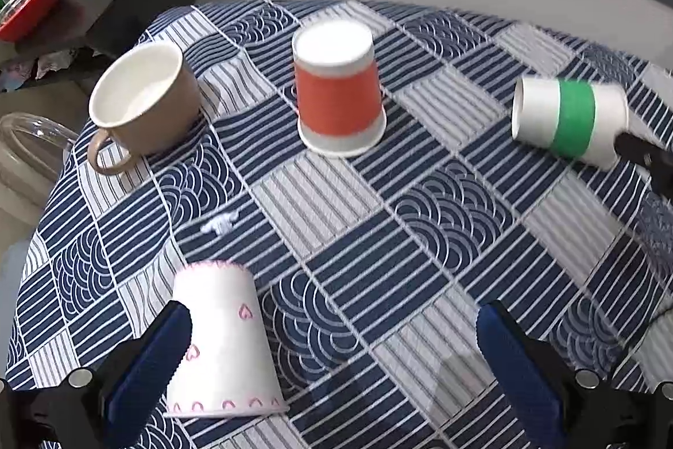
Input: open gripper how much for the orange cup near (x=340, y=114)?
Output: 5.8 cm.
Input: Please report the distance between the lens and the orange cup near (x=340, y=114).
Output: 24.3 cm.
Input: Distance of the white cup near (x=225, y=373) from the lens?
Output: 16.1 cm.
